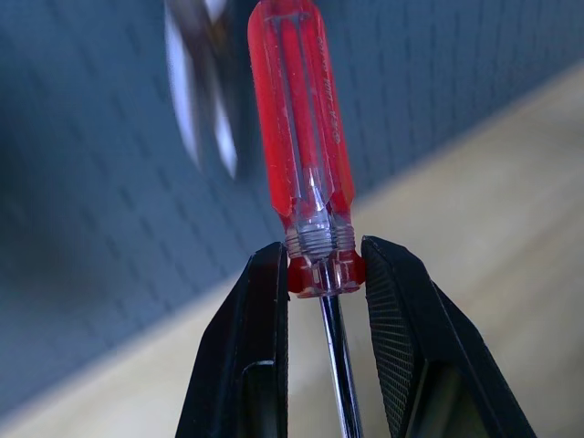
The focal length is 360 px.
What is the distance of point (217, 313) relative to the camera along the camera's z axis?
73mm

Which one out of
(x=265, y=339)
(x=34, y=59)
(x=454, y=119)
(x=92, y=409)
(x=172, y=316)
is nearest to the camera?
(x=265, y=339)

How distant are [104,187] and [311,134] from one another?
6.65 inches

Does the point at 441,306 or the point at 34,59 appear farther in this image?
the point at 34,59

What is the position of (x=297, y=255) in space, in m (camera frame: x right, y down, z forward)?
(0.002, 0.010, 0.101)

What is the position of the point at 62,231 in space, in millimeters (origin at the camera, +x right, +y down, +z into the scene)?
(-143, 6, 224)

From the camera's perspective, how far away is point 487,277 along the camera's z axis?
229 mm

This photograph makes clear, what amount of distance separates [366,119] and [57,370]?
1.001 ft

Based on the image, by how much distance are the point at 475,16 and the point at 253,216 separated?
0.232 m

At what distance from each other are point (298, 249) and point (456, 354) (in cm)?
5.0

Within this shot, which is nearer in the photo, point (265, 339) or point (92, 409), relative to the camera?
point (265, 339)

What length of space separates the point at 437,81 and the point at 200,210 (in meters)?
0.217

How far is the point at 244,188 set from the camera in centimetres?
26.7

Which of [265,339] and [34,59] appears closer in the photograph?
[265,339]

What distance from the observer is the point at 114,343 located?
0.904ft

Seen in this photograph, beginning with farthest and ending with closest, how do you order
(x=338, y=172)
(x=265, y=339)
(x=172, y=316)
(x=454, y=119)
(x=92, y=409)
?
(x=454, y=119) → (x=172, y=316) → (x=92, y=409) → (x=338, y=172) → (x=265, y=339)

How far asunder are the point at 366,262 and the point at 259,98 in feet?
0.195

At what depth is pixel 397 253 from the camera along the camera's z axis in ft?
0.284

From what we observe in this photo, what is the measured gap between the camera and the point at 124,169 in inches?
8.66

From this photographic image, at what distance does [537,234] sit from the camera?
242 mm

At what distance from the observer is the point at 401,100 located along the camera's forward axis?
287 mm

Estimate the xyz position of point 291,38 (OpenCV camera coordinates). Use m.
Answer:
(0.000, -0.055, 0.107)

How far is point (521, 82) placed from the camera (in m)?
0.338
